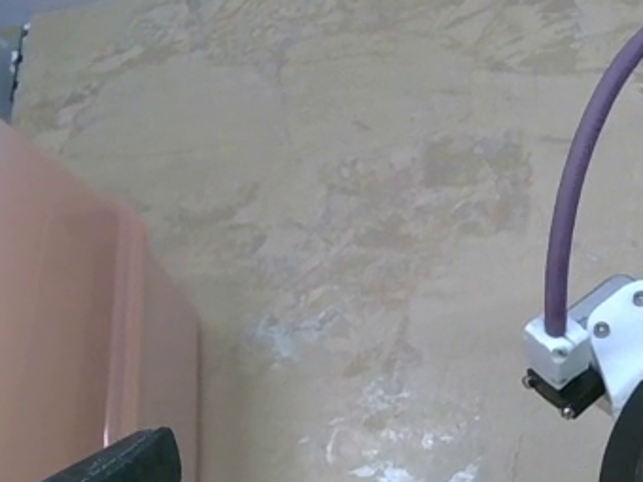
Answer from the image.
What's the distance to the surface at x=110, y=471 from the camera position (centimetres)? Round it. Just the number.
12

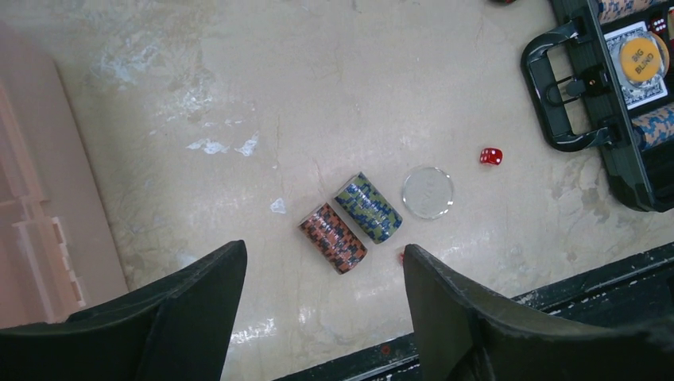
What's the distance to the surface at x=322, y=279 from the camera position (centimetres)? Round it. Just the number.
37

